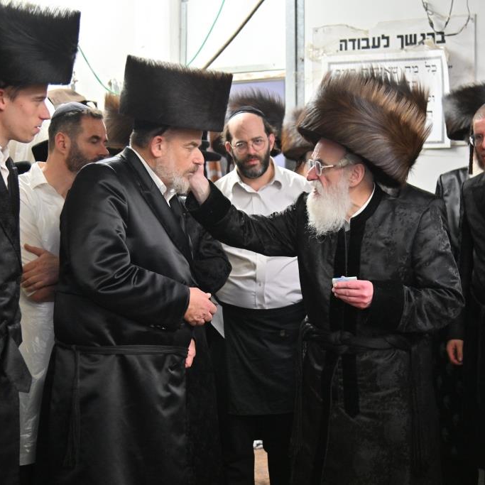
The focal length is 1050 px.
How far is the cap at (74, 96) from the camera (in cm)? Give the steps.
Edge pixels: (51, 103), (94, 101)
True size ≈ 19.3 cm
Size in pixels = √((94 - 51)² + (103 - 101)²) = 43 px
Distance from the camera = focal length × true size / size in pixels = 1050 × 19.3 / 43 = 471.3 cm
